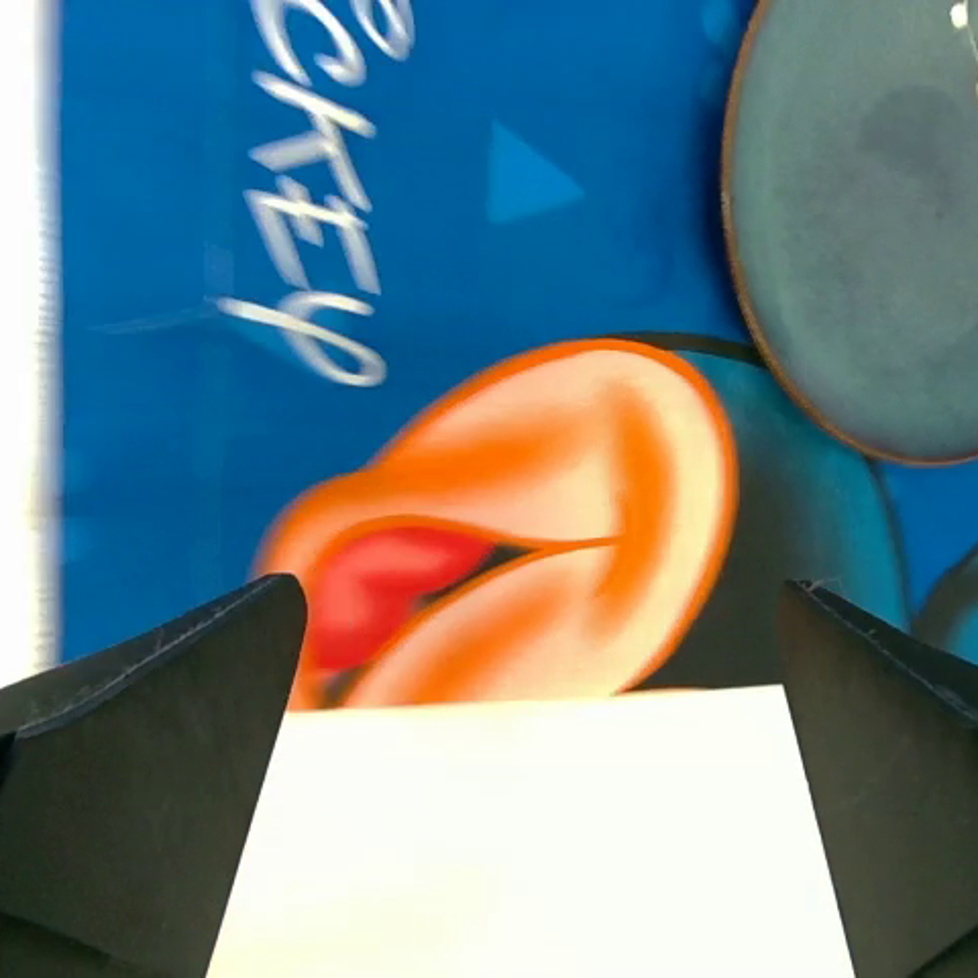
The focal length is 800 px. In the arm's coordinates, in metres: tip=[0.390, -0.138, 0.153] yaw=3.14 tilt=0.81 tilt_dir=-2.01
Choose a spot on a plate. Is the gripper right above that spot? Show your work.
Plate: at (938, 225)
Where the gripper would land: (396, 495)
Gap right in the image ≈ 0.220 m
Gap up in the image ≈ 0.100 m
Image right, in the arm's axes = (cos(yaw), sin(yaw)) = (cos(3.14), sin(3.14)) = (-1.000, 0.002)
Image up, in the arm's axes = (-sin(yaw), cos(yaw)) = (-0.002, -1.000)
Move = gap right * image right + gap up * image up = 0.220 * (-1.000, 0.002) + 0.100 * (-0.002, -1.000) = (-0.220, -0.100) m
Target = tip + move = (0.390, -0.138) + (-0.220, -0.100) = (0.170, -0.238) m
Length of the move = sqrt((-0.220)^2 + (-0.100)^2) = 0.242 m
Lined up (within 0.02 m)? 0.242 >= 0.02, so no
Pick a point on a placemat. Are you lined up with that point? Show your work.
Placemat: at (536, 245)
Where the gripper would land: (396, 495)
Gap right in the image ≈ 0.049 m
Gap up in the image ≈ 0.083 m
Image right, in the arm's axes = (cos(yaw), sin(yaw)) = (cos(3.14), sin(3.14)) = (-1.000, 0.002)
Image up, in the arm's axes = (-sin(yaw), cos(yaw)) = (-0.002, -1.000)
Move = gap right * image right + gap up * image up = 0.049 * (-1.000, 0.002) + 0.083 * (-0.002, -1.000) = (-0.049, -0.083) m
Target = tip + move = (0.390, -0.138) + (-0.049, -0.083) = (0.341, -0.221) m
Length of the move = sqrt((-0.049)^2 + (-0.083)^2) = 0.096 m
Lined up (within 0.02 m)? 0.096 >= 0.02, so no
